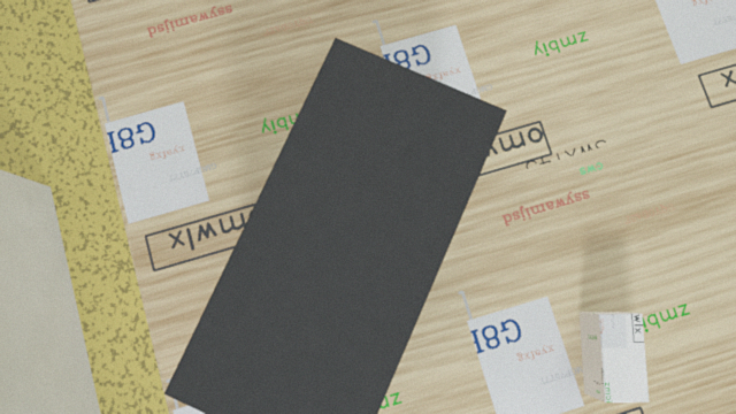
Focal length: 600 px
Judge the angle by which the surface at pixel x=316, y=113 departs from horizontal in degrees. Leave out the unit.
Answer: 0
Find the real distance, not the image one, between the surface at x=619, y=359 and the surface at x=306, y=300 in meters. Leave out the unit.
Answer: 0.27
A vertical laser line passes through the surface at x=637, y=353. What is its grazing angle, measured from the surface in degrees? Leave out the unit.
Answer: 89
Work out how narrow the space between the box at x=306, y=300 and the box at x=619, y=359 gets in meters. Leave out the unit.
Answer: 0.13
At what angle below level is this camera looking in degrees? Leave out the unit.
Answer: 81
